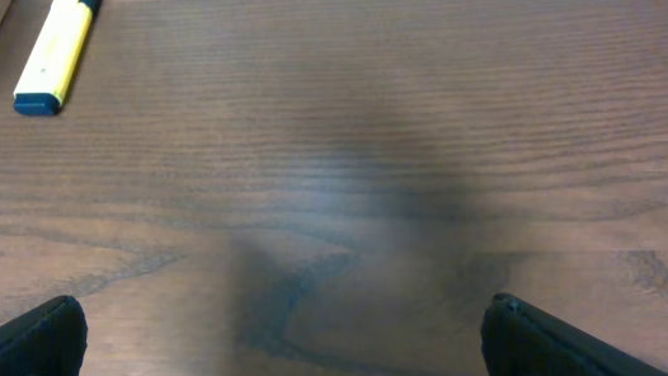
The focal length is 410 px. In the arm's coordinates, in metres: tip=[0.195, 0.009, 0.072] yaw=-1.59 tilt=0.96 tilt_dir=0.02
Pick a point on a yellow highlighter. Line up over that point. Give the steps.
Yellow highlighter: pixel (42, 87)
Spot straight below the gripper: (289, 367)
Offset right in the image ~ -0.137 m
Offset up in the image ~ 0.140 m
Image right, in the arm's axes = (cos(yaw), sin(yaw)) = (cos(-1.59), sin(-1.59)) = (-0.019, -1.000)
Image up, in the arm's axes = (-sin(yaw), cos(yaw)) = (1.000, -0.019)
Move = offset right * image right + offset up * image up = -0.137 * (-0.019, -1.000) + 0.140 * (1.000, -0.019) = (0.143, 0.134) m
New position = tip + move = (0.195, 0.009) + (0.143, 0.134) = (0.338, 0.143) m
Length of the move = sqrt(0.143**2 + 0.134**2) = 0.196 m
Lined up already (within 0.02 m)? 0.196 >= 0.02, so no
